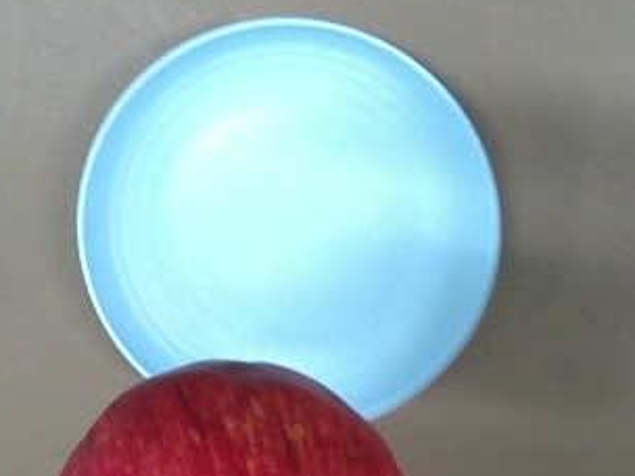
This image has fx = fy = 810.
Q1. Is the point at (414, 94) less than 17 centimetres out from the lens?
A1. No.

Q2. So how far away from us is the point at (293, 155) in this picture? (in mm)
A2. I'd estimate 392 millimetres.

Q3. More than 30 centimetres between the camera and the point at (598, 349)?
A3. Yes.

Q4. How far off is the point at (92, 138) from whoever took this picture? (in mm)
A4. The point at (92, 138) sits about 399 millimetres away.

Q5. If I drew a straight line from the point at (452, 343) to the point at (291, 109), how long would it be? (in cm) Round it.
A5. I get 14 centimetres.

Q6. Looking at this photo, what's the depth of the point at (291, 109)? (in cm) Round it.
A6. The point at (291, 109) sits about 39 centimetres away.

